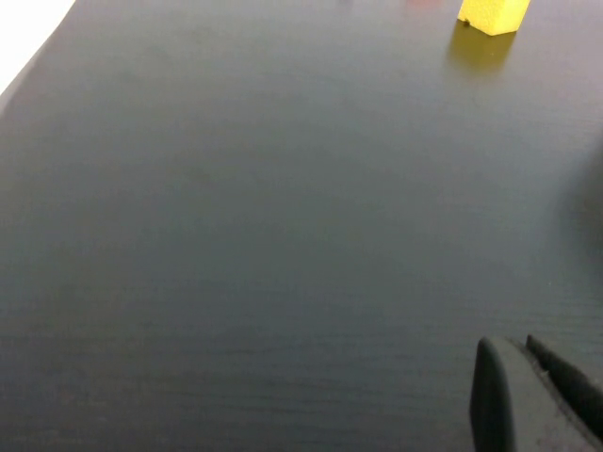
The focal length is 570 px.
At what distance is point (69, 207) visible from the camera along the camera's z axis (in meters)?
0.201

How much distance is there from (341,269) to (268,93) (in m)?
0.127

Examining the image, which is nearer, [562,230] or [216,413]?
[216,413]

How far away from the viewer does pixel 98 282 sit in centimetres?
17.9

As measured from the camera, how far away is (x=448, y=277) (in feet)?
0.702

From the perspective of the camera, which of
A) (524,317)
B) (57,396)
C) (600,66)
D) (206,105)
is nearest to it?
(57,396)

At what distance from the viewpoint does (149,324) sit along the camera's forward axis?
6.71 inches

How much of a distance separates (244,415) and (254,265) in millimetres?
58

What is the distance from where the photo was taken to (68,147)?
227mm

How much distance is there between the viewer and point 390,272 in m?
0.209

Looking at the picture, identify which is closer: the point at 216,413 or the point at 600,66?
the point at 216,413

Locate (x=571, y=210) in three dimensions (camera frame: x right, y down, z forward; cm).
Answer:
(12.7, -1.3, 26.8)

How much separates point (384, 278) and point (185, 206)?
0.079 metres

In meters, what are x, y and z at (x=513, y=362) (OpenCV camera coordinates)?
(0.037, 0.021, 0.098)

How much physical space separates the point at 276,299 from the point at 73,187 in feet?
0.286

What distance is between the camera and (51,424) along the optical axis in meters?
0.142

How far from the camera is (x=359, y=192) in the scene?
0.800 feet

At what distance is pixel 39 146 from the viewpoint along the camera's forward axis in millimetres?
224

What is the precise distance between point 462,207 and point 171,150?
127 mm

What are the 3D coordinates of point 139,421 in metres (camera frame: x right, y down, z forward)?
(-0.041, 0.047, 0.147)

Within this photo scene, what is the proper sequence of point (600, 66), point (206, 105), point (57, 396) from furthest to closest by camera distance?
1. point (600, 66)
2. point (206, 105)
3. point (57, 396)

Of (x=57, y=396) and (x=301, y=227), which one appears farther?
(x=301, y=227)

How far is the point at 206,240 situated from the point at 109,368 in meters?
0.061
